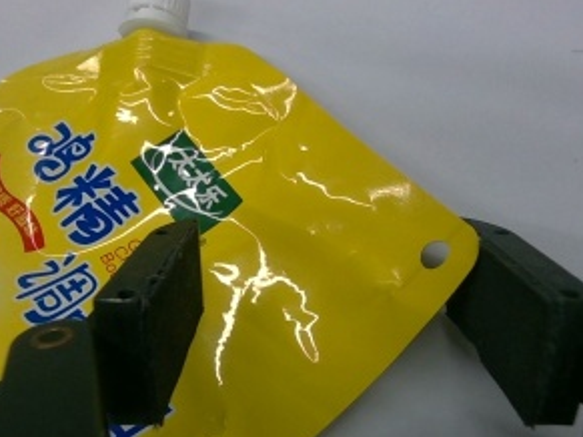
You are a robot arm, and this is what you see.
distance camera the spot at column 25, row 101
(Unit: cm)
Depth: 14.7 cm.
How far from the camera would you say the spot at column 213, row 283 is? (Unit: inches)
Roughly 4.5 in.
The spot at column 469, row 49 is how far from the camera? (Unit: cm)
The spot at column 469, row 49 sits about 14.3 cm away.
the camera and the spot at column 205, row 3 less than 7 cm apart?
No.
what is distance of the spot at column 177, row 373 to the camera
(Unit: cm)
Looks like 7.9 cm.
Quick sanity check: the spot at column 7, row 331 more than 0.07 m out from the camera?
Yes.
